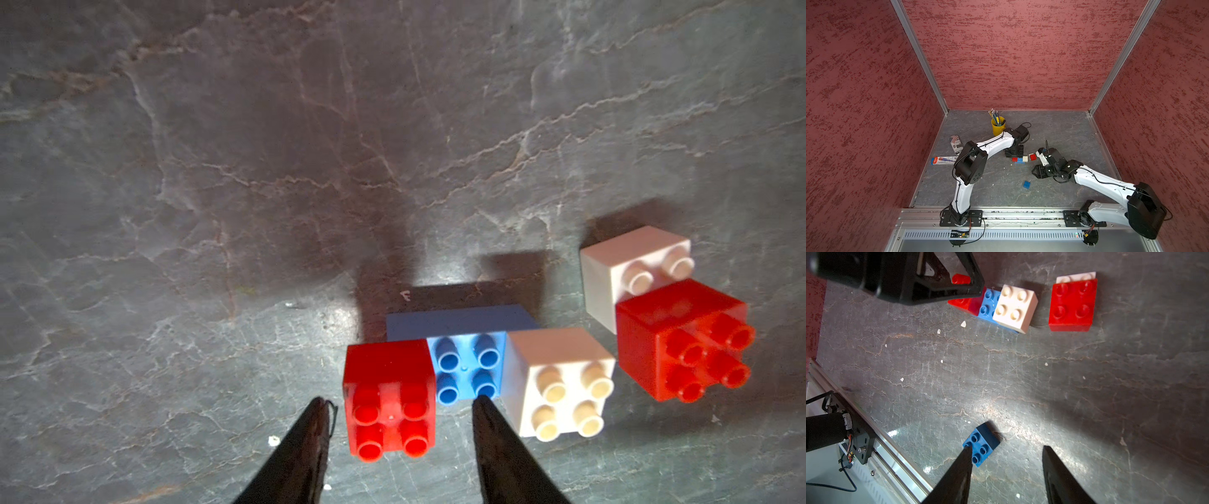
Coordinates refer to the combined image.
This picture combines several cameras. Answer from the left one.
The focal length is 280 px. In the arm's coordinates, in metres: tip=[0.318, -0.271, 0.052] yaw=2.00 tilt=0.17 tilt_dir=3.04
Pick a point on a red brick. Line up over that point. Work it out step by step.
Red brick: pixel (390, 398)
Where the gripper would land: (400, 411)
Error right in the picture ≈ -0.004 m
Error up in the picture ≈ 0.005 m
Picture right, in the arm's axes = (cos(yaw), sin(yaw)) = (cos(2.00), sin(2.00)) = (-0.416, 0.909)
Picture up, in the arm's axes = (-sin(yaw), cos(yaw)) = (-0.909, -0.416)
Move = error right × picture right + error up × picture up = -0.004 × (-0.416, 0.909) + 0.005 × (-0.909, -0.416) = (-0.003, -0.006) m
Target = tip + move = (0.318, -0.271) + (-0.003, -0.006) = (0.315, -0.277) m
Distance to move = √((-0.003)² + (-0.006)²) = 0.007 m
Lined up to begin with (within 0.02 m)? 0.007 < 0.02, so yes
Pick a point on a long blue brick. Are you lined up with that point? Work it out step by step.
Long blue brick: pixel (462, 325)
Where the gripper would land: (400, 411)
Error right in the picture ≈ 0.028 m
Error up in the picture ≈ 0.013 m
Picture right, in the arm's axes = (cos(yaw), sin(yaw)) = (cos(2.00), sin(2.00)) = (-0.416, 0.909)
Picture up, in the arm's axes = (-sin(yaw), cos(yaw)) = (-0.909, -0.416)
Move = error right × picture right + error up × picture up = 0.028 × (-0.416, 0.909) + 0.013 × (-0.909, -0.416) = (-0.023, 0.020) m
Target = tip + move = (0.318, -0.271) + (-0.023, 0.020) = (0.295, -0.251) m
Distance to move = √((-0.023)² + 0.020²) = 0.030 m
Lined up (within 0.02 m)? 0.030 ≥ 0.02, so no
